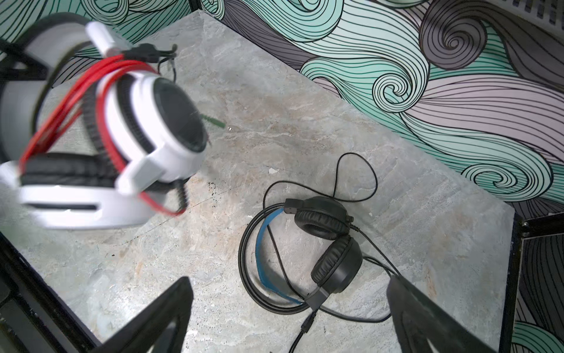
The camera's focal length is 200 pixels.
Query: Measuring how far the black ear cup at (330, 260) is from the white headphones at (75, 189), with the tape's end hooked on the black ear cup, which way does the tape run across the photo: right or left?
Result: left
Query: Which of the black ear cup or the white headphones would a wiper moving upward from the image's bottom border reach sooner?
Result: the black ear cup
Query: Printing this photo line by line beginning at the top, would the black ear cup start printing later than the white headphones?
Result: yes
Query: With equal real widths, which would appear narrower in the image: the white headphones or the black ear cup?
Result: the black ear cup
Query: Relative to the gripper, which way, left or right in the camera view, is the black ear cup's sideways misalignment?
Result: right
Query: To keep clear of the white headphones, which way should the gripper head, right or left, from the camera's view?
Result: right
